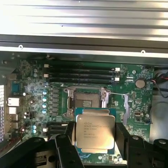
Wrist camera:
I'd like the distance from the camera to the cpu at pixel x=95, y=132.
0.141 m

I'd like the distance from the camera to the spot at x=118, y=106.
0.313 m

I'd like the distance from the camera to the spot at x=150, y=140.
0.321 m

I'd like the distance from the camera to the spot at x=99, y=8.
0.324 m

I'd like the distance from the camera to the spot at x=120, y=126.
0.134 m

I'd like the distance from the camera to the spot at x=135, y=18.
0.323 m

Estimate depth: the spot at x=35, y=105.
0.316 m

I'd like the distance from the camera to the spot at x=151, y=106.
0.310 m

